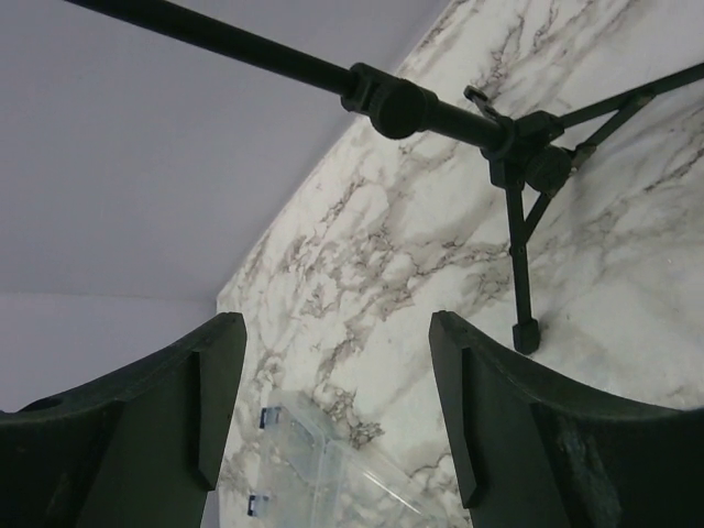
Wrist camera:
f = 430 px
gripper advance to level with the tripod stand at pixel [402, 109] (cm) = 7
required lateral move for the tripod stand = right
